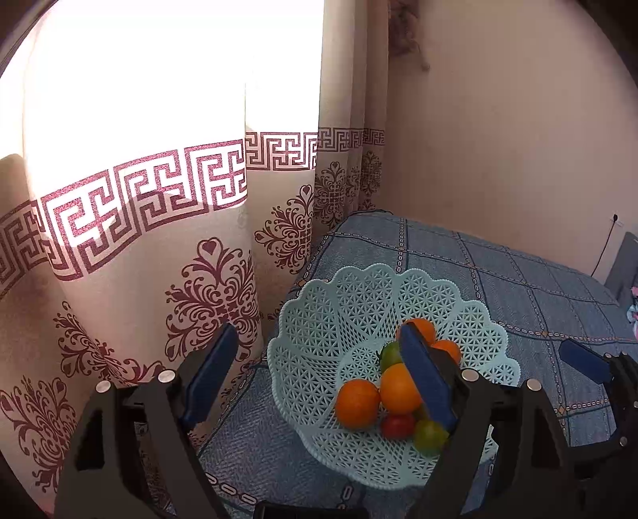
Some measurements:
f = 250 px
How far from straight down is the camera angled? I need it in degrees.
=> 56°.
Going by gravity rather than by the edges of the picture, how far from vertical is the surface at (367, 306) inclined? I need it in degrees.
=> 47°.
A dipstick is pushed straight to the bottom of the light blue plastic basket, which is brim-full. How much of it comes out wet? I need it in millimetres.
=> 50 mm.
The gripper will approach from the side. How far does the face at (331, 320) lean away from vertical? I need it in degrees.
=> 47°.
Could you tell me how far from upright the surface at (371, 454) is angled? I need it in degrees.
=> 48°.
